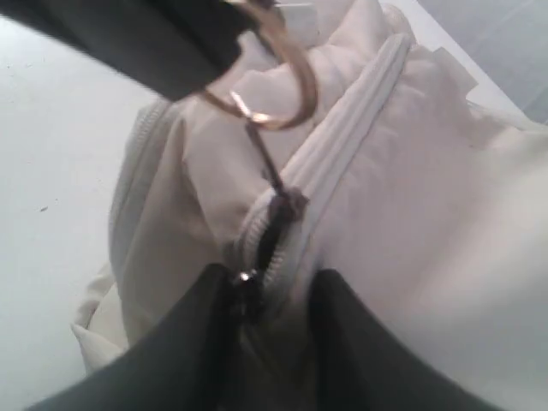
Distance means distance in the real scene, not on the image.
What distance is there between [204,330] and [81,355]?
0.201 metres

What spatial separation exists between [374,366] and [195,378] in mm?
30

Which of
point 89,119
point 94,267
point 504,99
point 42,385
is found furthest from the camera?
point 504,99

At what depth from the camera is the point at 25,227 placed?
28.0 centimetres

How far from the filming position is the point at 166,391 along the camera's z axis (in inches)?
2.42

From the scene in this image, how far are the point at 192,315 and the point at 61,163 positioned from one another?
10.55 inches

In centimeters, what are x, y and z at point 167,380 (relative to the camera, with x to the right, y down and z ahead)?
(-1.6, 2.9, 6.5)

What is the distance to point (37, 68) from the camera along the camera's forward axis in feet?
1.158

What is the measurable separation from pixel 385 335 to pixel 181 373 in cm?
4.1

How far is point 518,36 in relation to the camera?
58.1 cm

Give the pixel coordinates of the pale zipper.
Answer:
[364, 112]

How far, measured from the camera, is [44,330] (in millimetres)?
249

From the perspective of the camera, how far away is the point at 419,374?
0.233 ft

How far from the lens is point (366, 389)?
65mm

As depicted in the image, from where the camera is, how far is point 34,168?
0.305 m

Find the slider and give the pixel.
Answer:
(287, 205)

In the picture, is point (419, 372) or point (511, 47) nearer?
point (419, 372)

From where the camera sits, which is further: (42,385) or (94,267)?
(94,267)

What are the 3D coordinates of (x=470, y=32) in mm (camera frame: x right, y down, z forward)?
(285, -225, 615)
